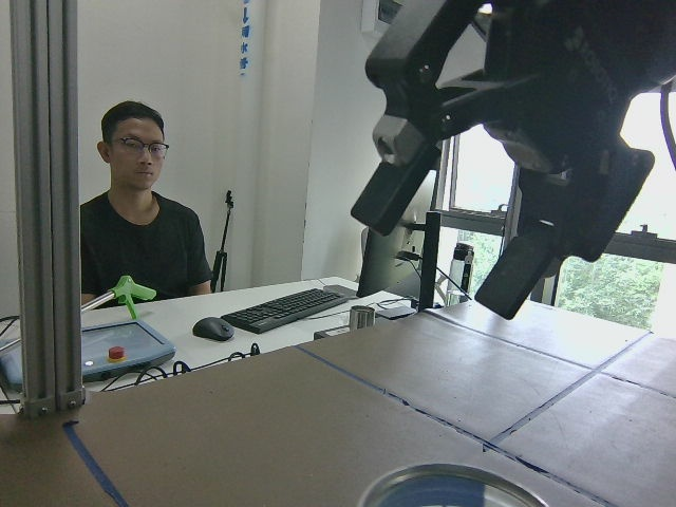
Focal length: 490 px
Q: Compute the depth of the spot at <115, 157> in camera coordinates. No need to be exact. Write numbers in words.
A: One hundred forty-three centimetres
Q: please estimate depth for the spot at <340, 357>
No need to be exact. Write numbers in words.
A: Eighty-eight centimetres
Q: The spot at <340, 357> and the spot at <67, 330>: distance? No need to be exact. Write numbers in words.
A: Forty-four centimetres
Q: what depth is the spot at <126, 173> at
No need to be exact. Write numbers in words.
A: One hundred forty-five centimetres
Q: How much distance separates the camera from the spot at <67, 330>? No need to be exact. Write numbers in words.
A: Fifty-nine centimetres
